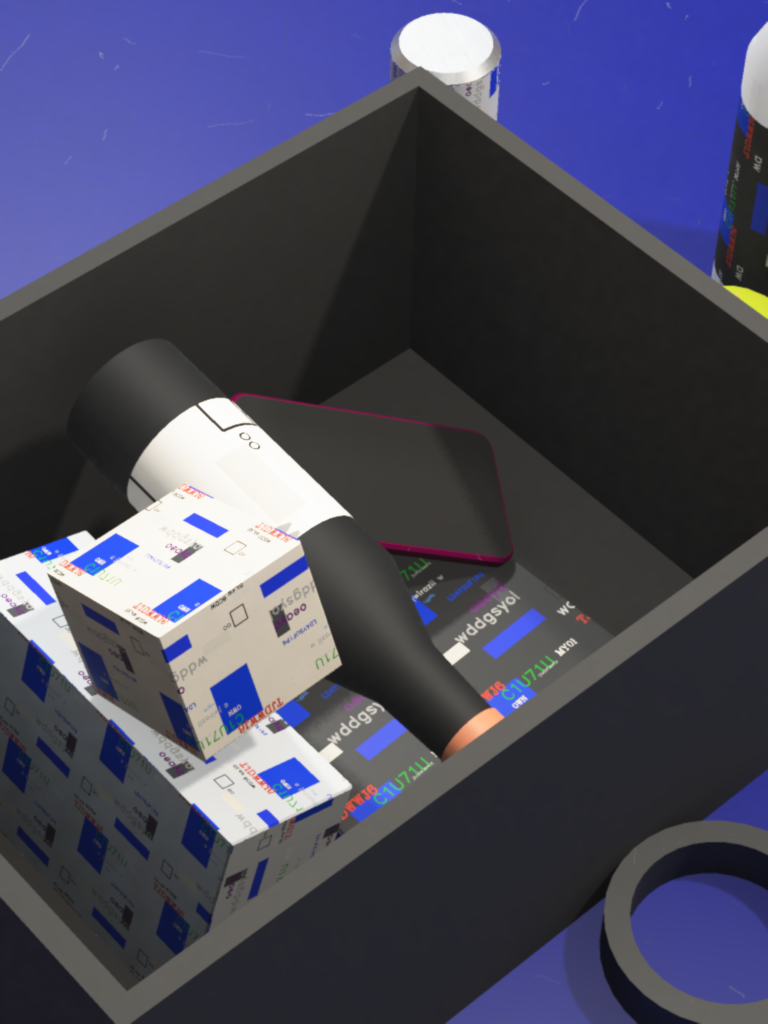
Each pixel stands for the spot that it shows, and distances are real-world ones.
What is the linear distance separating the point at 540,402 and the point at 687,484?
95 mm

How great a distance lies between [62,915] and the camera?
103.4cm

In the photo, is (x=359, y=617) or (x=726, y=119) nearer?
(x=359, y=617)

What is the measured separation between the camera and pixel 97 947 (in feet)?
3.360

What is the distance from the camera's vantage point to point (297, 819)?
94.5cm

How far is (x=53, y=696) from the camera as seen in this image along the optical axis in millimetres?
980

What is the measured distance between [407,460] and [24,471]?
171 mm

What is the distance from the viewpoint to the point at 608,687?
0.918 metres

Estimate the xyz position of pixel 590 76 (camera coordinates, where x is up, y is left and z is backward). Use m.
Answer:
(0.242, -0.115, -1.396)

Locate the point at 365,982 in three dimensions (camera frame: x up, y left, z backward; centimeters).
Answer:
(-17.4, 0.7, -92.7)

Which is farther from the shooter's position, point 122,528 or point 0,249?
point 0,249

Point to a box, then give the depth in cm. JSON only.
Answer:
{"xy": [139, 792], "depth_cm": 95.6}

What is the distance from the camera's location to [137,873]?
972 mm

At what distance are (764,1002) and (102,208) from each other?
0.568 m

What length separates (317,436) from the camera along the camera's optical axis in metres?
1.106

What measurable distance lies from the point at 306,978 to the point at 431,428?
0.333 m

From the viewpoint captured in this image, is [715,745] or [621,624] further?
[621,624]

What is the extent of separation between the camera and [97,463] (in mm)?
1043

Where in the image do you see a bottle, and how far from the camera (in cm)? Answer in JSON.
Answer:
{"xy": [231, 460], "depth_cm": 101.1}
